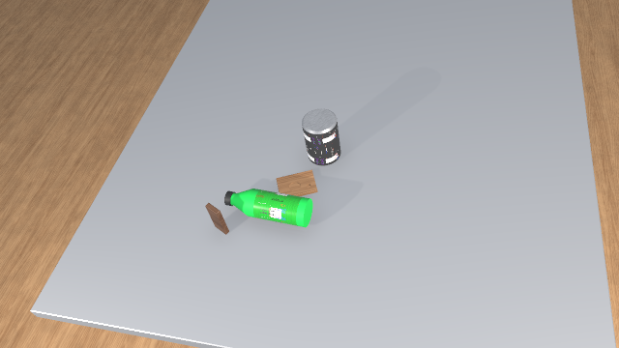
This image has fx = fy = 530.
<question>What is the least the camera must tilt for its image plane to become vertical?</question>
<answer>50°</answer>
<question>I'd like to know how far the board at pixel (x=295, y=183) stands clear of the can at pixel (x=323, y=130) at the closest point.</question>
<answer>0.7 inches</answer>
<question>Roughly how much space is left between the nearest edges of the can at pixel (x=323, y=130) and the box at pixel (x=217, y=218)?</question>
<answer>9.3 inches</answer>
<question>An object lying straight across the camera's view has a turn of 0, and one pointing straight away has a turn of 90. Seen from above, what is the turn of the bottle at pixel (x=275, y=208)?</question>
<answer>17°</answer>
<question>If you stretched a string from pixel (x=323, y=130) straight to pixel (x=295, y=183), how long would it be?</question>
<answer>5.4 inches</answer>
